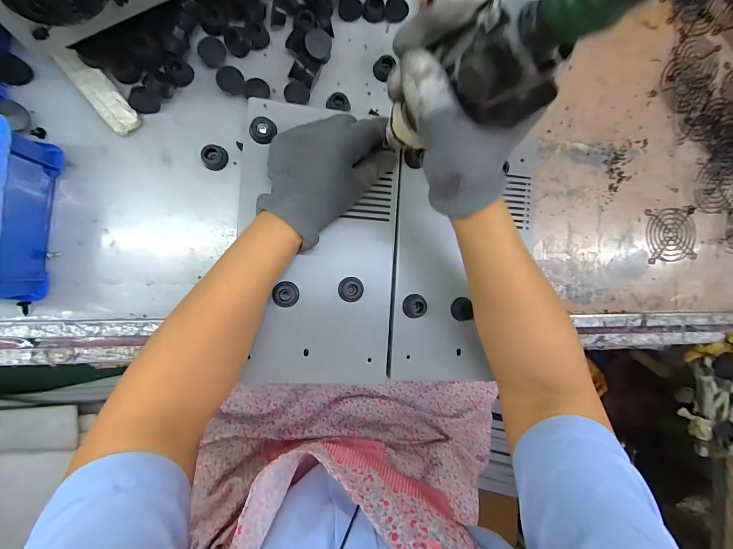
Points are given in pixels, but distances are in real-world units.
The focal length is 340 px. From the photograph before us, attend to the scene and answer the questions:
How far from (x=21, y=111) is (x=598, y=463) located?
1.777 feet

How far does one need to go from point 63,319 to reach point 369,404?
1.173ft

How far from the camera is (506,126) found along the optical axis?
0.580 feet

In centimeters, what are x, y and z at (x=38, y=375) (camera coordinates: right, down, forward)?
(-69.4, 21.3, 72.6)

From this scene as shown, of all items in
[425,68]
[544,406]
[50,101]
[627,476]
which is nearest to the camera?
[425,68]

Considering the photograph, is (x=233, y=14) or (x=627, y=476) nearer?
(x=627, y=476)

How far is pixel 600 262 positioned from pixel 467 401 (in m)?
0.261

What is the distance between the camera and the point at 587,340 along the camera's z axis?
407 millimetres

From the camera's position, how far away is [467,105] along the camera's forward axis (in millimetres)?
173

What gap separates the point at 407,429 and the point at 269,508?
0.948ft

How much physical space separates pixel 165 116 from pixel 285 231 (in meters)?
0.178

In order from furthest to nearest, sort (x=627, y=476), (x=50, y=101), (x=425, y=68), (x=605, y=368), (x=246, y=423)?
1. (x=605, y=368)
2. (x=246, y=423)
3. (x=50, y=101)
4. (x=627, y=476)
5. (x=425, y=68)

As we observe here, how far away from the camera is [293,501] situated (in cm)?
25.0

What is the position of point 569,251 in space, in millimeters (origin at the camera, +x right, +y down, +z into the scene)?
(239, -27, 404)

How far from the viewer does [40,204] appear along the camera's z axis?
0.303 metres

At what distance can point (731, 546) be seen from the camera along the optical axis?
463mm

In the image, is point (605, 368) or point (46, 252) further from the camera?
point (605, 368)

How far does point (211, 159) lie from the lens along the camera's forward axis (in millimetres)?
330

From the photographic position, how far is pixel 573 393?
273mm

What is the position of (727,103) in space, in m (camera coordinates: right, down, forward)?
(0.435, -0.207, 0.414)

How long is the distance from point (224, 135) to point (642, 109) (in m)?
0.477

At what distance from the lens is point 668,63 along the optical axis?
1.353ft

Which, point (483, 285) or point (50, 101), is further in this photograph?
point (50, 101)
